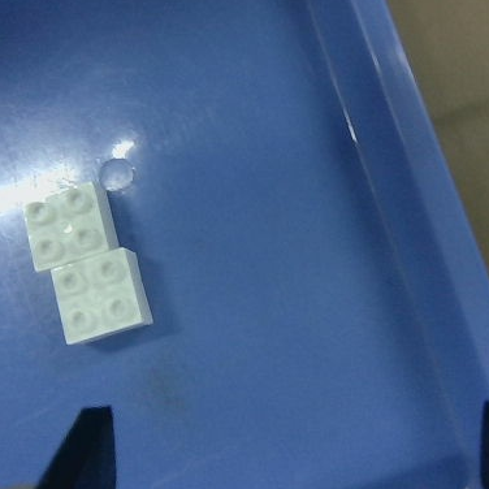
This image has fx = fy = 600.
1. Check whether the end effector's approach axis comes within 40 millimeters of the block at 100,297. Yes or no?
no
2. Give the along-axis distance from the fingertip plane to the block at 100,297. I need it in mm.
84 millimeters
